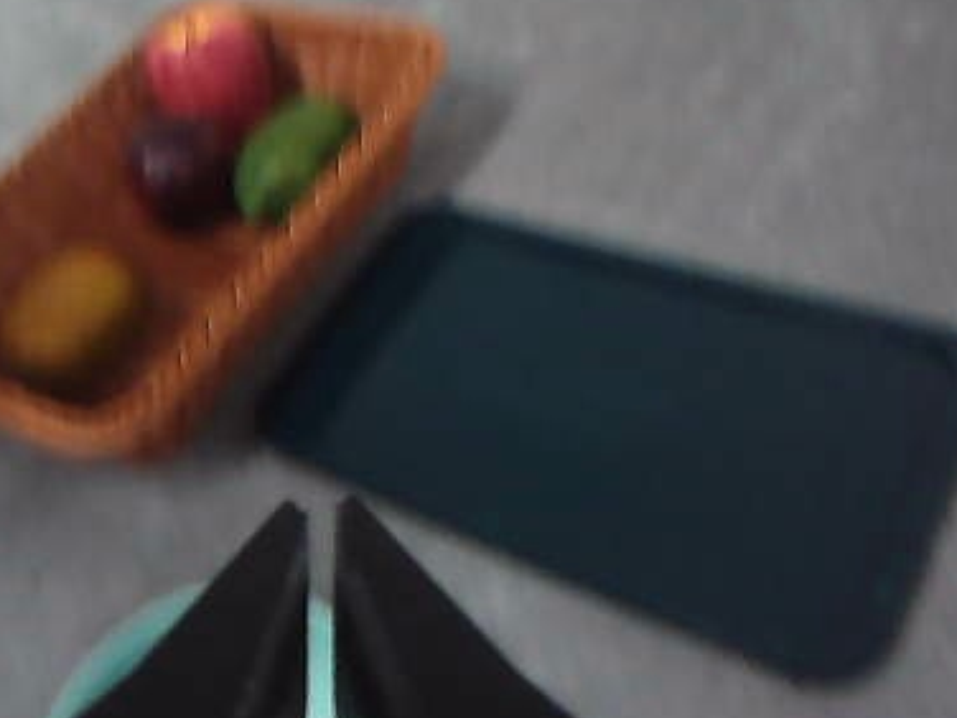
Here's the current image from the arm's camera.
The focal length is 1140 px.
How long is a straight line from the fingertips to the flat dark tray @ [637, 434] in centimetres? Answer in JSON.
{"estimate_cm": 36.3}
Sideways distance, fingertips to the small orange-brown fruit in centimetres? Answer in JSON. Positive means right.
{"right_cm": -11.1}
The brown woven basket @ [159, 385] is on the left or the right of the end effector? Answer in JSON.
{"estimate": "left"}
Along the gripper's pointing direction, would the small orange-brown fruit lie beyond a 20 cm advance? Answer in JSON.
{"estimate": true}
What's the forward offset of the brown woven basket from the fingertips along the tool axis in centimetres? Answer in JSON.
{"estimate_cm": 31.7}
